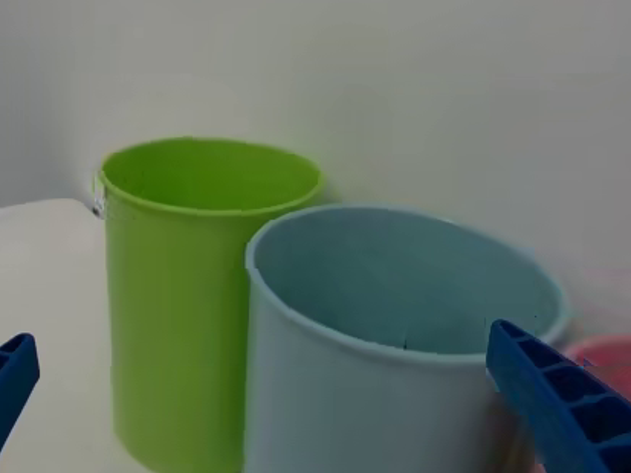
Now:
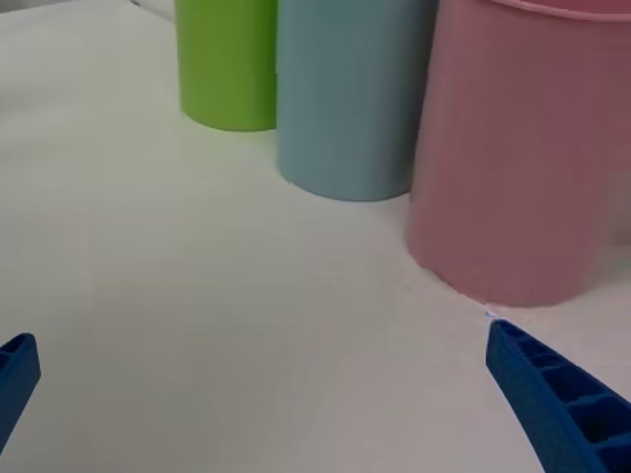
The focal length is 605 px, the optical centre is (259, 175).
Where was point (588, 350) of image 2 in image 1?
out of view
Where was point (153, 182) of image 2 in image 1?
out of view
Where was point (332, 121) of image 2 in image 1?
out of view
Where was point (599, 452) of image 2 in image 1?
on the gripper
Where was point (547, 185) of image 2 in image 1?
out of view
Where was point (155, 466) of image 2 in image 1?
out of view
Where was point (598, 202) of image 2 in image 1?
out of view
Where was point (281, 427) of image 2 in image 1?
out of view
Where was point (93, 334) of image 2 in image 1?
out of view
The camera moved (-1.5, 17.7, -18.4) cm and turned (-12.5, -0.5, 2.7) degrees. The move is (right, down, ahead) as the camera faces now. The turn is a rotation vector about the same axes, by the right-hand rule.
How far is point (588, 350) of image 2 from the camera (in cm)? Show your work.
In image 1: out of view, so can't triangulate
Depth ≈ 41.1 cm
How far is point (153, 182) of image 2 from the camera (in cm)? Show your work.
In image 1: out of view, so can't triangulate
Depth ≈ 58.1 cm
